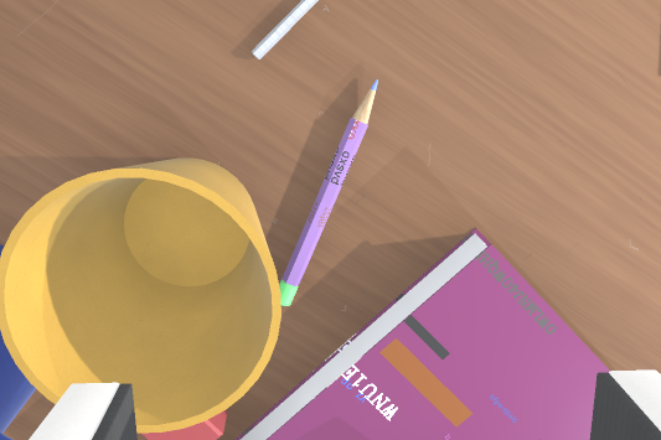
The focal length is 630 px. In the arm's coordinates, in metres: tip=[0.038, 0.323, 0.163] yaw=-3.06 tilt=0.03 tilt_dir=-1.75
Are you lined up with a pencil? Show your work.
Pencil: pixel (326, 198)
Where the gripper would land: (325, 199)
Offset right in the image: about 0.001 m
Offset up in the image: about 0.000 m
Image right, in the arm's axes = (cos(yaw), sin(yaw)) = (cos(-3.06), sin(-3.06)) = (-0.997, -0.082)
Image up, in the arm's axes = (-sin(yaw), cos(yaw)) = (0.082, -0.997)
Move = offset right * image right + offset up * image up = 0.001 * (-0.997, -0.082) + 0.000 * (0.082, -0.997) = (-0.001, 0.000) m
Goal = tip + move = (0.038, 0.323) + (-0.001, 0.000) = (0.037, 0.323) m
Length of the move = sqrt((-0.001)^2 + 0.000^2) = 0.001 m
Lined up (within 0.02 m)? 0.001 < 0.02, so yes
